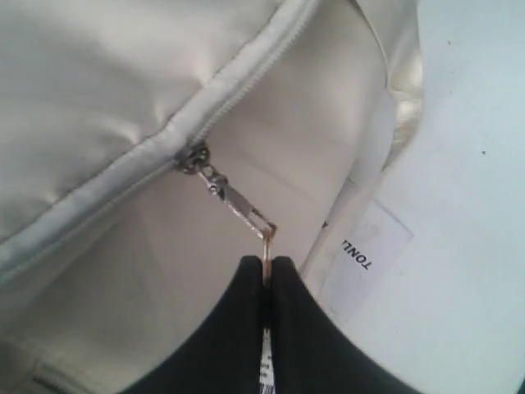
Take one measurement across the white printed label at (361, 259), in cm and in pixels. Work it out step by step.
Actual span ≈ 6.7 cm
Edges: (327, 306), (393, 216)
Span in pixels = √((393 - 327)² + (306 - 216)²) = 112 px
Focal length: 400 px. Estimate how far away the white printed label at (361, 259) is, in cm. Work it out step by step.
Distance = focal length · actual span / span in pixels = 400 · 6.7 / 112 = 23.9 cm
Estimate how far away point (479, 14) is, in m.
0.302
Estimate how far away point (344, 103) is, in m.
0.260
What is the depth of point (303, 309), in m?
0.087
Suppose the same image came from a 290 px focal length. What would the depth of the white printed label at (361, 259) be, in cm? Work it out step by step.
Distance = focal length · actual span / span in pixels = 290 · 6.7 / 112 = 17.3 cm
